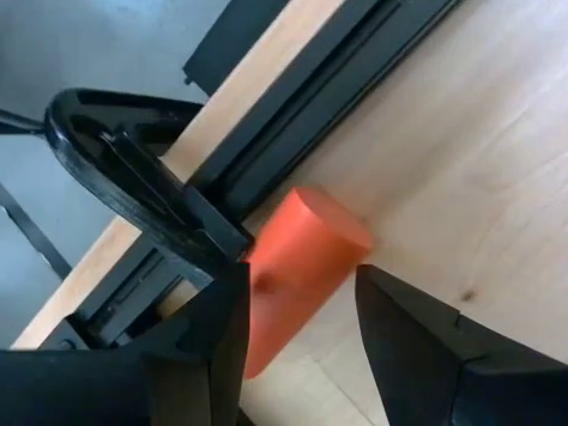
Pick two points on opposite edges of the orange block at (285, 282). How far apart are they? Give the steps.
Actual size: about 2.7 cm
Edge pixels: (250, 252), (317, 310)
Size in the image = sqrt((317 - 250)^2 + (310 - 252)^2) = 89 px
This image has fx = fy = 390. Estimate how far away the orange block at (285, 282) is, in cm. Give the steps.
Distance from the camera = focal length * actual size / size in the image = 390 * 2.7 / 89 = 11.8 cm
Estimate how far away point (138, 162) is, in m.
0.13
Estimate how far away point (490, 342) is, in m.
0.06
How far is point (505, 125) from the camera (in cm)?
11.1
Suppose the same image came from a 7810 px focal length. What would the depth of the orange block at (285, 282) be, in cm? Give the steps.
Distance from the camera = focal length * actual size / size in the image = 7810 * 2.7 / 89 = 236.9 cm
